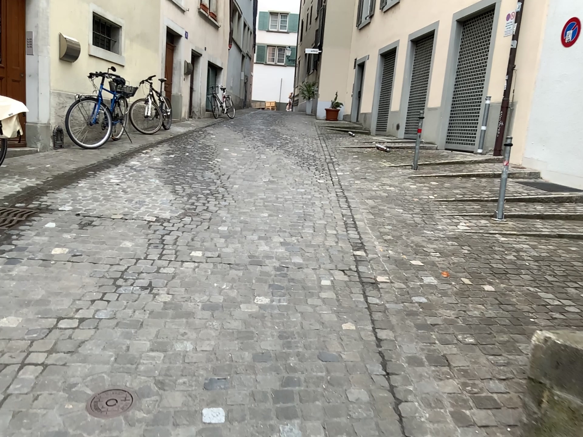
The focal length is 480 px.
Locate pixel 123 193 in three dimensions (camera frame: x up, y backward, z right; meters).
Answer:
(0.25, -4.80, -1.62)

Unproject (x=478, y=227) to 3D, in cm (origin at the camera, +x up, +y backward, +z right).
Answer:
(-9, -468, 185)

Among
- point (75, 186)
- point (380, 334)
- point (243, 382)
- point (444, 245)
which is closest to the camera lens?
point (243, 382)

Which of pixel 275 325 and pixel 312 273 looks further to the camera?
pixel 312 273

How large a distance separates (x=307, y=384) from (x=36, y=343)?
1.28 meters

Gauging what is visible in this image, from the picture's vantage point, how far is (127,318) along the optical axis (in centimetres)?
253

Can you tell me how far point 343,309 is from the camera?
2799mm

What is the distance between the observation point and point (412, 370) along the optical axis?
88.7 inches

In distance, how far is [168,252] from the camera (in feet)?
11.3

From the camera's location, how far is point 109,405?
190 cm

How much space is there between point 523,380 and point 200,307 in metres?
1.63

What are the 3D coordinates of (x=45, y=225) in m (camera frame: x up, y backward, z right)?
(-0.05, -3.78, -1.88)

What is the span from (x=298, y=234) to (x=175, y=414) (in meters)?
2.31

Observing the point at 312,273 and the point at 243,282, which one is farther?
the point at 312,273

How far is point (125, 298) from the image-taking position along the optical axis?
274cm

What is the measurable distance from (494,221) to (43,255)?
415 centimetres

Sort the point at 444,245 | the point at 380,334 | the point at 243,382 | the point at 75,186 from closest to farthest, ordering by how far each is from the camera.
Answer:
1. the point at 243,382
2. the point at 380,334
3. the point at 444,245
4. the point at 75,186

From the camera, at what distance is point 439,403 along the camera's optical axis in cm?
204

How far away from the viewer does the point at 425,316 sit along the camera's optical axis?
110 inches

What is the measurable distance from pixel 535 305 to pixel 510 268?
647 millimetres

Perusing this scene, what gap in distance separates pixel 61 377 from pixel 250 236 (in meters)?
2.03

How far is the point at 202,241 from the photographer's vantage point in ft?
12.1
